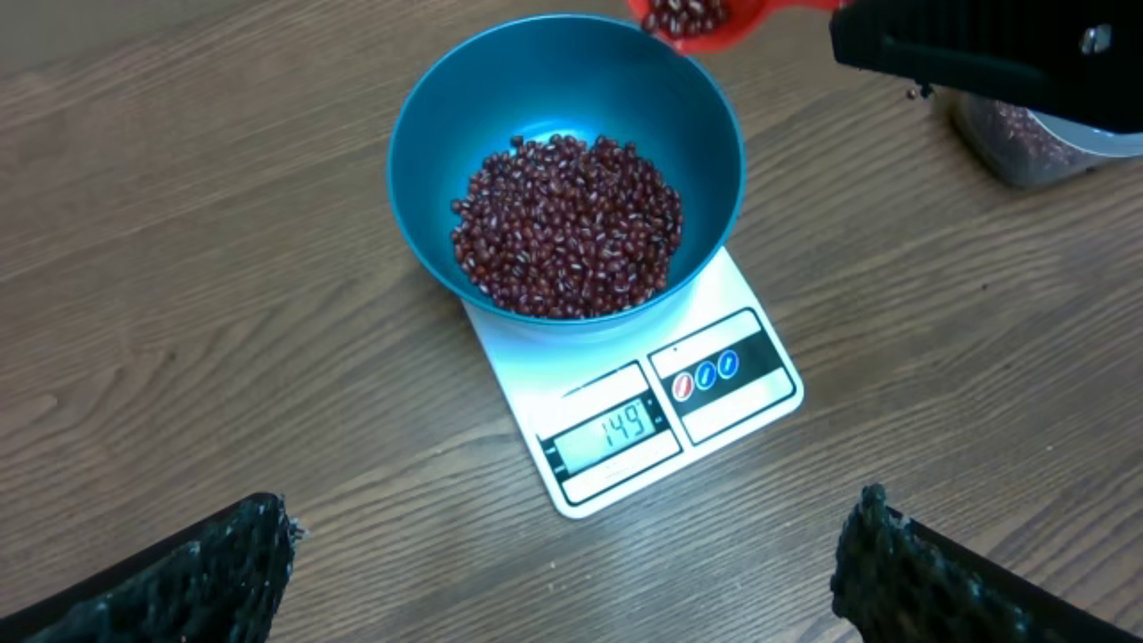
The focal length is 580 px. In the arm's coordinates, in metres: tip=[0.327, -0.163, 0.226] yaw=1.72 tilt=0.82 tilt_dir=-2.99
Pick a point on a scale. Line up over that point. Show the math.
Scale: at (636, 392)
Spot straight below the gripper: (570, 537)
Error right in the image ≈ 0.035 m
Error up in the image ≈ 0.076 m
Image right, in the arm's axes = (cos(yaw), sin(yaw)) = (cos(1.72), sin(1.72)) = (-0.149, 0.989)
Image up, in the arm's axes = (-sin(yaw), cos(yaw)) = (-0.989, -0.149)
Move = error right × image right + error up × image up = 0.035 × (-0.149, 0.989) + 0.076 × (-0.989, -0.149) = (-0.080, 0.023) m
New position = tip + move = (0.327, -0.163) + (-0.080, 0.023) = (0.247, -0.140) m
Distance to move = √((-0.080)² + 0.023²) = 0.083 m
Lined up before moving (within 0.02 m)? 0.083 ≥ 0.02, so no
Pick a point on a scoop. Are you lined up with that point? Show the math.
Scoop: at (743, 25)
Spot straight below the gripper: (570, 537)
Error right in the image ≈ 0.057 m
Error up in the image ≈ 0.162 m
Image right, in the arm's axes = (cos(yaw), sin(yaw)) = (cos(1.72), sin(1.72)) = (-0.149, 0.989)
Image up, in the arm's axes = (-sin(yaw), cos(yaw)) = (-0.989, -0.149)
Move = error right × image right + error up × image up = 0.057 × (-0.149, 0.989) + 0.162 × (-0.989, -0.149) = (-0.169, 0.032) m
New position = tip + move = (0.327, -0.163) + (-0.169, 0.032) = (0.158, -0.131) m
Distance to move = √((-0.169)² + 0.032²) = 0.172 m
Lined up (within 0.02 m)? 0.172 ≥ 0.02, so no
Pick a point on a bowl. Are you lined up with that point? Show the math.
Bowl: at (558, 74)
Spot straight below the gripper: (570, 537)
Error right in the image ≈ -0.011 m
Error up in the image ≈ 0.242 m
Image right, in the arm's axes = (cos(yaw), sin(yaw)) = (cos(1.72), sin(1.72)) = (-0.149, 0.989)
Image up, in the arm's axes = (-sin(yaw), cos(yaw)) = (-0.989, -0.149)
Move = error right × image right + error up × image up = -0.011 × (-0.149, 0.989) + 0.242 × (-0.989, -0.149) = (-0.238, -0.047) m
New position = tip + move = (0.327, -0.163) + (-0.238, -0.047) = (0.089, -0.210) m
Distance to move = √((-0.238)² + (-0.047)²) = 0.243 m
Lined up (within 0.02 m)? 0.243 ≥ 0.02, so no
